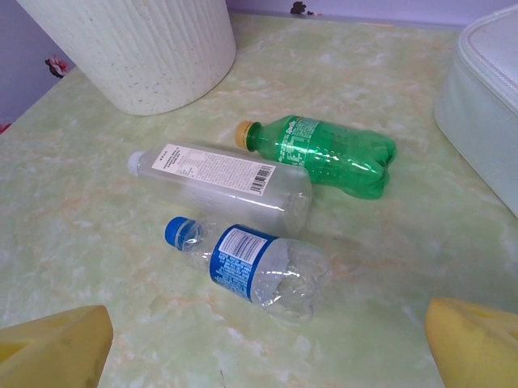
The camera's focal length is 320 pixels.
Report the 3D vector pointing from the gripper's fingertips to the green bottle. Axes: x right, y up, z backward. Units: cm.
(7.5, 6.7, -17.9)

